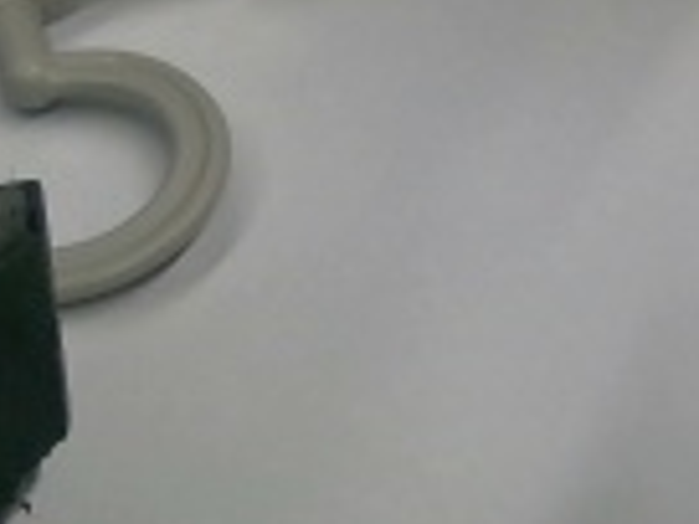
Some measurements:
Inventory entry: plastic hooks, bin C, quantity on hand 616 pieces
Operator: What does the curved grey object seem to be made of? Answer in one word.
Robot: Plastic
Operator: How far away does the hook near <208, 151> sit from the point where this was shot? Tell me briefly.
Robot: Roughly 0.243 m.
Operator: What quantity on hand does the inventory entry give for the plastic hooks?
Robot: The entry gives 616 pieces on hand.
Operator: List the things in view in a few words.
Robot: Curved grey piece, dark green object, pale surface
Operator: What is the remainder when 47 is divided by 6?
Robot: The remainder is 5.
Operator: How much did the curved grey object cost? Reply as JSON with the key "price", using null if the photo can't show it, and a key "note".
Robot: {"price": null, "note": "The photo can't show what it cost."}
